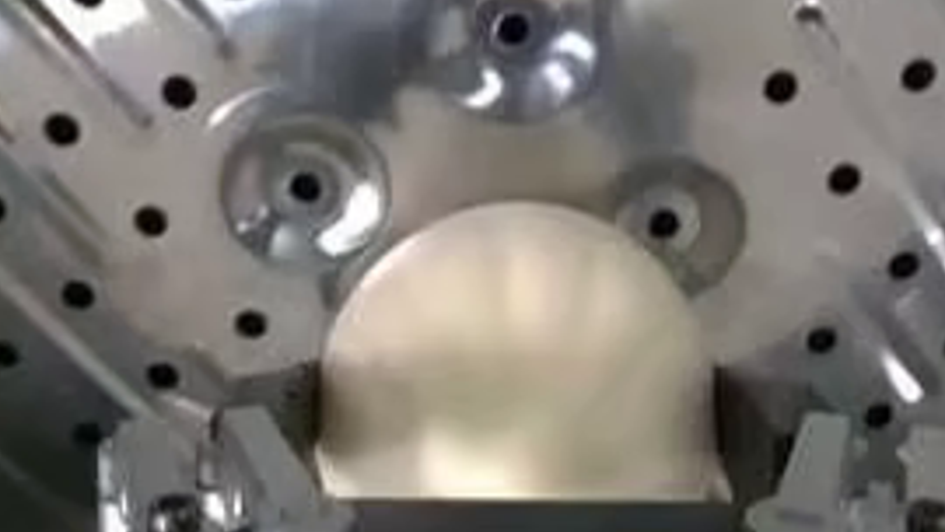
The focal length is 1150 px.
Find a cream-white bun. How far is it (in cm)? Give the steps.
Location: (512, 365)
Opposite edges: (327, 351), (705, 351)
Size in the image = 705 − 327 = 378 px
Actual size ≈ 7.7 cm
Depth = focal length × actual size ÷ size in the image = 1150 × 7.7 ÷ 378 = 23.4 cm
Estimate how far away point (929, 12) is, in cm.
21.7
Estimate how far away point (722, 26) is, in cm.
21.6
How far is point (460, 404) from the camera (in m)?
0.226
